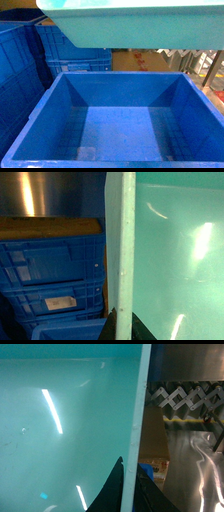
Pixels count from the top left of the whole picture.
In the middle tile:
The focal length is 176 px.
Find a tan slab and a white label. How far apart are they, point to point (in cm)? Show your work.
Tan slab: pixel (40, 228), depth ≈ 44.4 cm
White label: pixel (60, 302), depth ≈ 56.2 cm
Offset in the image plane ≈ 20.4 cm
Depth offset = 56.2 - 44.4 = 11.8 cm
Total distance = sqrt(offset in the image plane^2 + depth offset^2) = sqrt(20.4^2 + 11.8^2) = 23.6 cm
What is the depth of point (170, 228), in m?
0.173
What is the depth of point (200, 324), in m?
0.171
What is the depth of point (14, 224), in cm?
44.5
